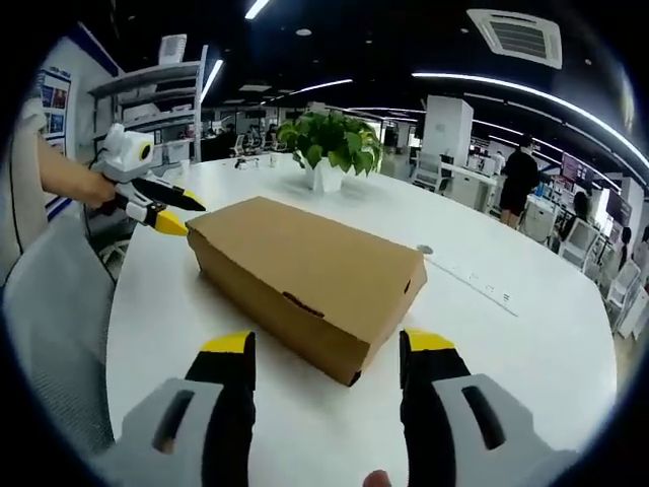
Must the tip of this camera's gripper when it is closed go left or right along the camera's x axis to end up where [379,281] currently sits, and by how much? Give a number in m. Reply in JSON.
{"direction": "right", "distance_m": 0.039}

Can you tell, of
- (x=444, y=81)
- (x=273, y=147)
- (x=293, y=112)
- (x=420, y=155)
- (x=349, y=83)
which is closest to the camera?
(x=420, y=155)

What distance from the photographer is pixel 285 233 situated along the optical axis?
256 mm

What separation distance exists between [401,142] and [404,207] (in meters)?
5.918

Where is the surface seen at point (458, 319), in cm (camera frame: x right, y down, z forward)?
(19.8, 11.7, 25.5)

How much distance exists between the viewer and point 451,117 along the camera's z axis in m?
3.985

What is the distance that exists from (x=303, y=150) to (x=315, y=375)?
2.101 feet

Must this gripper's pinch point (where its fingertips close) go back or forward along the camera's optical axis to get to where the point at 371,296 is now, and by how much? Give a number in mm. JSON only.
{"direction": "forward", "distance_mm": 43}

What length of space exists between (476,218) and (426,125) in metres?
5.260

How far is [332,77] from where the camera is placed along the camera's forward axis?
4.375m

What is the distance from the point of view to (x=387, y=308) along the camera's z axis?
159 millimetres

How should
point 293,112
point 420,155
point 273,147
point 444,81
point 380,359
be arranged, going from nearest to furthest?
point 380,359 < point 420,155 < point 444,81 < point 273,147 < point 293,112

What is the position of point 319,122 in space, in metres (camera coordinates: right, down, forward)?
(-0.015, -0.352, 0.572)

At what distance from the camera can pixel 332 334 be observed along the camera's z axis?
149 mm

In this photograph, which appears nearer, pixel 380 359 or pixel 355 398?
pixel 355 398

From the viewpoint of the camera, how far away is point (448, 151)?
4335mm

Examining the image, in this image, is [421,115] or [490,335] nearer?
[490,335]

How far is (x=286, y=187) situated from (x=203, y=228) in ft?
1.835

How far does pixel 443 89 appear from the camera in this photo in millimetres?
3685

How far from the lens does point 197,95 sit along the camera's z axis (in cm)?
155.0

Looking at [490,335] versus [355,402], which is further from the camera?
[490,335]

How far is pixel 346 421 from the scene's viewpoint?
0.463 ft

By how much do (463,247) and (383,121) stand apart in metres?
6.458

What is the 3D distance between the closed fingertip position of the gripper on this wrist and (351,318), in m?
0.024

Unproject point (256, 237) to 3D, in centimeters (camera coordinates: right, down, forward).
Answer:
(-8.2, -0.2, 24.5)

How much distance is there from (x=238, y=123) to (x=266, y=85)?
4.863 ft

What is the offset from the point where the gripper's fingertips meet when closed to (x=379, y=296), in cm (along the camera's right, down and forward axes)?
(3.5, -0.8, 4.3)
